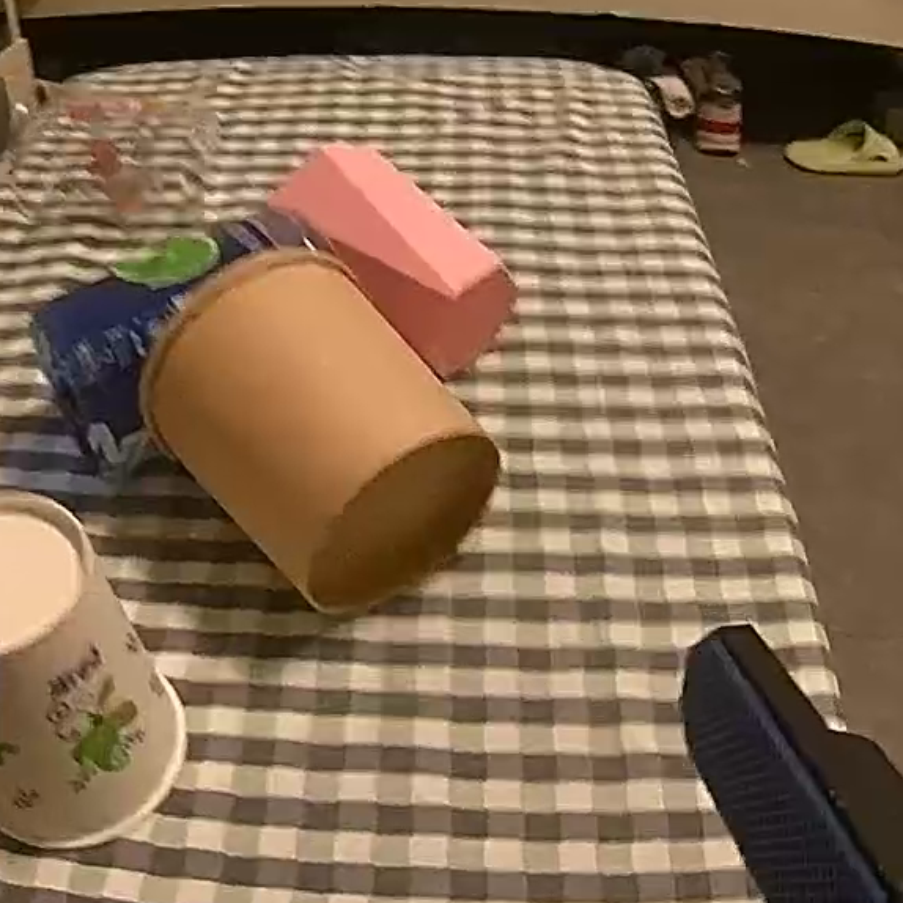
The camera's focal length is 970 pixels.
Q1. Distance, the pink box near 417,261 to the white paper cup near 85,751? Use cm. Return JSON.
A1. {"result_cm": 21.6}

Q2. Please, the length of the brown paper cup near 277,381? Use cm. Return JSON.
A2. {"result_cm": 11.7}

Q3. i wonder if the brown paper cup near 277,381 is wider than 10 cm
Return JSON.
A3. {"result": false}

